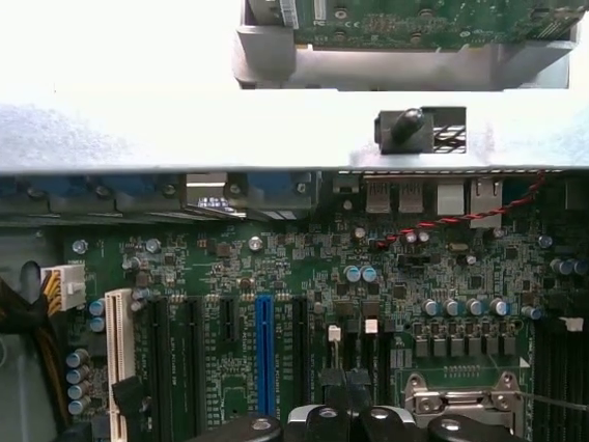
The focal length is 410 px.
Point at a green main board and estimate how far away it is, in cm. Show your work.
Location: (430, 25)
Endpoints: (288, 24), (572, 24)
Apparent size = 572 − 288 = 284 px
Physical size ≈ 14.3 cm
Distance from the camera = focal length × physical size / apparent size = 410 × 14.3 / 284 = 20.6 cm
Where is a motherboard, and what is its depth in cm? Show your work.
Location: (230, 315)
Endpoints: (69, 336), (542, 317)
Apparent size = √((542 − 69)² + (336 − 317)²) = 473 px
Physical size ≈ 27.8 cm
Distance from the camera = focal length × physical size / apparent size = 410 × 27.8 / 473 = 24.1 cm
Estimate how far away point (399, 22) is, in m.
0.203
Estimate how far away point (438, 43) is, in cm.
22.3
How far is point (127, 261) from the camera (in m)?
0.225
